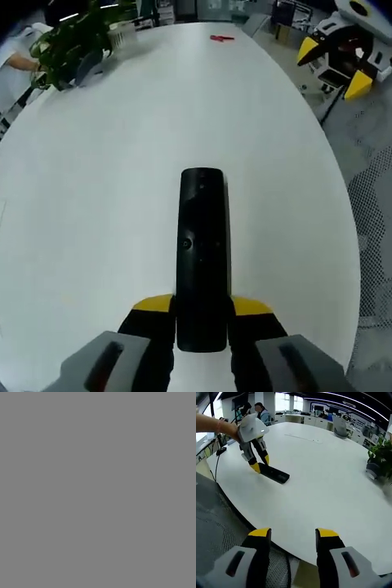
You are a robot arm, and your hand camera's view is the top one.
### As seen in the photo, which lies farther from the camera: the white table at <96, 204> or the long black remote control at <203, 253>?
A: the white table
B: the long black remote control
A: the white table

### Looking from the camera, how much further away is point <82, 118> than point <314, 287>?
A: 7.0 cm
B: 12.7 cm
B: 12.7 cm

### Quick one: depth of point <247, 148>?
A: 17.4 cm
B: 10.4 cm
A: 17.4 cm

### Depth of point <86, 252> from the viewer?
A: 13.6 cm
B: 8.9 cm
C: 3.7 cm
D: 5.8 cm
A: 13.6 cm

